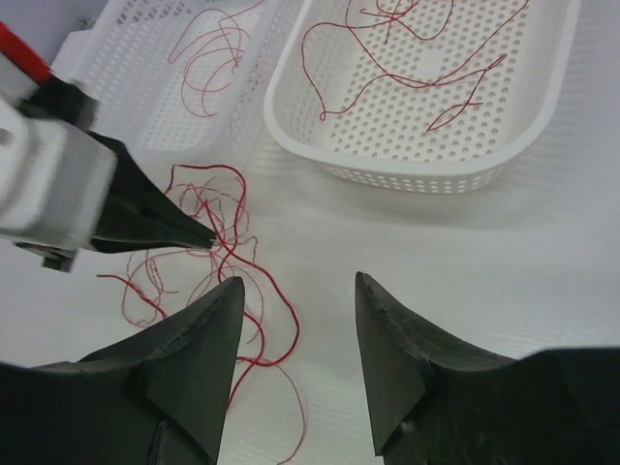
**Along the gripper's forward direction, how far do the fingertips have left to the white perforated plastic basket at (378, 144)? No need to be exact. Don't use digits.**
Twenty-four centimetres.

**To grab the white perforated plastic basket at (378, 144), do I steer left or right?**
Right.

